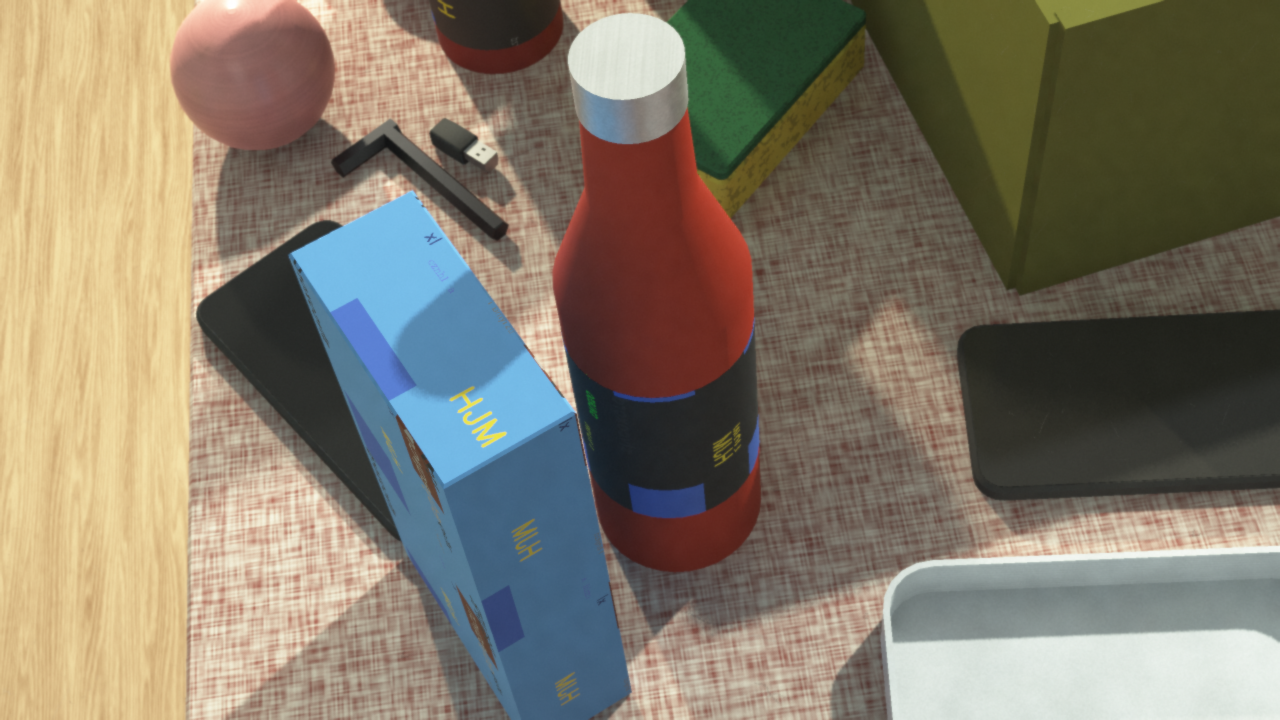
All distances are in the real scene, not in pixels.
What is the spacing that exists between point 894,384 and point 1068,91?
133mm

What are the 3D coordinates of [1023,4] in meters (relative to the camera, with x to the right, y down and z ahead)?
(0.126, -0.116, 0.585)

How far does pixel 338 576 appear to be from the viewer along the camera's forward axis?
64.1 cm

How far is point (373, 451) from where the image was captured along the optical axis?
0.561 metres

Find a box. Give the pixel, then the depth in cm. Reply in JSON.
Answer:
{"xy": [471, 459], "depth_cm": 45.2}

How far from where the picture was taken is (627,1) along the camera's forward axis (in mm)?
789

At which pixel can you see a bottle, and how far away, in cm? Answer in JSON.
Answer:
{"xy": [656, 311], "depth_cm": 50.8}

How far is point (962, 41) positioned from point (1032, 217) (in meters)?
0.070

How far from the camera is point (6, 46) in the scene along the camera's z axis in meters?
2.048

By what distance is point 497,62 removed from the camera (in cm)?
76.5

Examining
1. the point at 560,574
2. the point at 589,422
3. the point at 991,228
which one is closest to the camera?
the point at 560,574

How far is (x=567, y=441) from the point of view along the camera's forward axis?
466 millimetres

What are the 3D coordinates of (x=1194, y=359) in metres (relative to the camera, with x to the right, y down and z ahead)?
(0.203, 0.000, 0.655)

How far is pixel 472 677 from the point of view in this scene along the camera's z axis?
24.23 inches

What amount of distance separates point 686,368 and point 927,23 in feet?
0.752

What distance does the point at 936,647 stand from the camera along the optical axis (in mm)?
605

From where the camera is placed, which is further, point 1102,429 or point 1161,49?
point 1102,429

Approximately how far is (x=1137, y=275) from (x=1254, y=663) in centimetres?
16.4

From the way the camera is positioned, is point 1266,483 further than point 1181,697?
Yes
